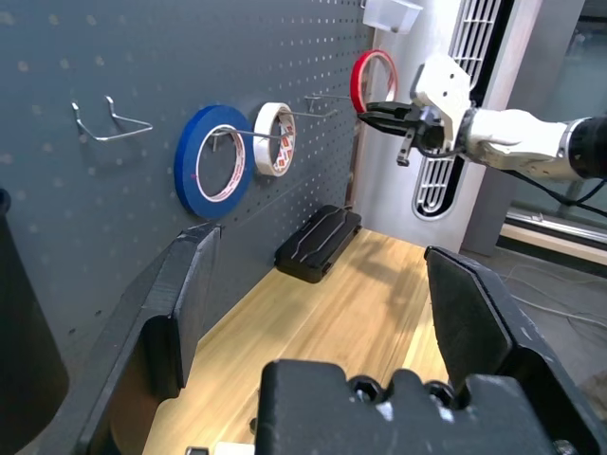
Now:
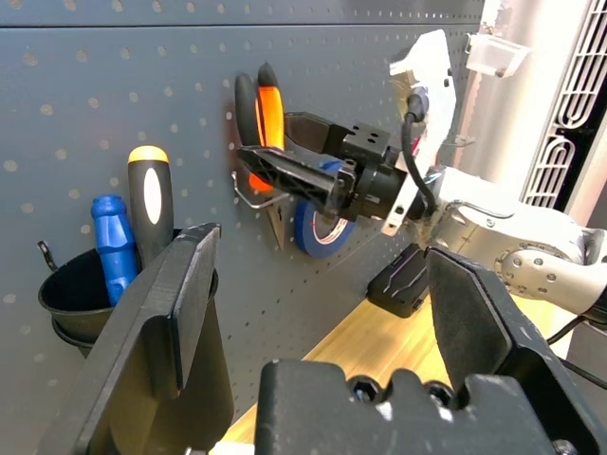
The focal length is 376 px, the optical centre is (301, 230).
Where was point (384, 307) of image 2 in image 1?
[293, 274]
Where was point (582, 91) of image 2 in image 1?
[471, 57]
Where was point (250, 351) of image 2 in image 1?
hidden
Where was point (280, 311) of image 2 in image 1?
hidden
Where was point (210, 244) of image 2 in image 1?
on the gripper
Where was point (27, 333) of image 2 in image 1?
out of view
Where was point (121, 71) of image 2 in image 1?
out of view
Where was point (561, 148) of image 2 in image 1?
hidden
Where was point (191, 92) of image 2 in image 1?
out of view
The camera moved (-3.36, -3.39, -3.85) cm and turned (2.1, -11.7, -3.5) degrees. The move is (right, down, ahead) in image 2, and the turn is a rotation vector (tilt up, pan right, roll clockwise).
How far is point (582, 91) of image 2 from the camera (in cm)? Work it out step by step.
In image 1: (471, 57)
Lens distortion: small
With the camera's turn undone = (471, 57) rotated by (-2.1, 11.7, 3.5) degrees = (582, 67)
Disparity in y = 67 - 91 = -24 px
Pixels from centre = 67 - 230 = -163 px
Depth = (focal length · move down - pixels from centre · move ahead) / disparity = (376 · (-3.39) - (-163) · (-3.85)) / (-24) = (-1274.64 - 627.55) / (-24) = -1902.19 / (-24) = 79.3 cm
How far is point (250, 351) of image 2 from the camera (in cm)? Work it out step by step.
In image 1: hidden, so can't triangulate
Estimated depth ≈ 38.8 cm
